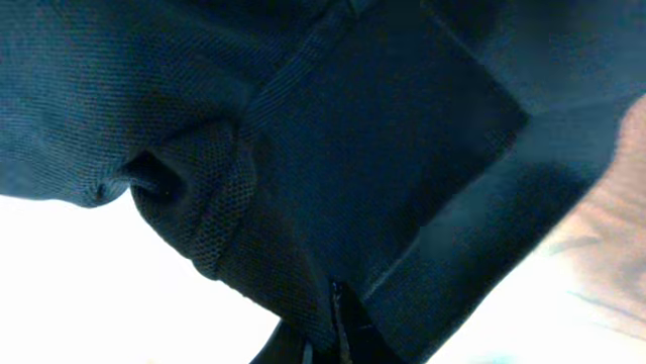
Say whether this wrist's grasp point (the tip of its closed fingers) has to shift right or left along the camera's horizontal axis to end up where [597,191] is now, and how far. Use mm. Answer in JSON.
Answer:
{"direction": "right", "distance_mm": 173}

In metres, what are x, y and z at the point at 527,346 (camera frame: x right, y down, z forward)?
(0.173, 0.141, 0.279)

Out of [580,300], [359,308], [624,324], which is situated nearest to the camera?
[359,308]

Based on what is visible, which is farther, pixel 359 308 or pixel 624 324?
pixel 624 324

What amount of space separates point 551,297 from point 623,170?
0.109 m

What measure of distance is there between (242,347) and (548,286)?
22.9cm

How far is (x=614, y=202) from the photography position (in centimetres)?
21.2

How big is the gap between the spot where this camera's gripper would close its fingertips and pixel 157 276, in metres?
0.136

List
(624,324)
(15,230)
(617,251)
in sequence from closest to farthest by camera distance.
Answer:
(15,230) < (617,251) < (624,324)

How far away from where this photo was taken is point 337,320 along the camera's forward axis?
72mm

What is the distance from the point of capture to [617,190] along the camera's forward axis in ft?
0.682

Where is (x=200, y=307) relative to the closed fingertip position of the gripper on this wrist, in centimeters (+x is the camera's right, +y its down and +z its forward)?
(-7.8, 4.5, 11.0)

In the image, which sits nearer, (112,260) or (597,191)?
(112,260)

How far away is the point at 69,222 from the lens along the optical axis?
0.542 feet

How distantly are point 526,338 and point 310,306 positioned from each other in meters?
0.280

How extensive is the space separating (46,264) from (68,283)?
1.6 centimetres

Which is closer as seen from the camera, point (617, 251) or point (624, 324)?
point (617, 251)

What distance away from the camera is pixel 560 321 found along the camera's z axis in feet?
0.878

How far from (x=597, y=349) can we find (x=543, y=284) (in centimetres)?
12.7

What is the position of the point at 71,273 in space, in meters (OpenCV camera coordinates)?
(-0.141, 0.050, 0.180)

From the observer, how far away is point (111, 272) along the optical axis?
0.183m

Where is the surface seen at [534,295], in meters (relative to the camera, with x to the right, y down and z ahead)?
(0.159, 0.086, 0.247)

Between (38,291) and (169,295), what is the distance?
0.069 m

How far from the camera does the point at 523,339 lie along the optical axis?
272mm

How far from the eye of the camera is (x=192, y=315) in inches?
8.16

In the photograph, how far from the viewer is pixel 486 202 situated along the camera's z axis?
0.602ft

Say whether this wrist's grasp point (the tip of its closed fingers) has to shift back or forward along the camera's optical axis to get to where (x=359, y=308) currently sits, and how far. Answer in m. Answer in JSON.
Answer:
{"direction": "back", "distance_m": 0.019}
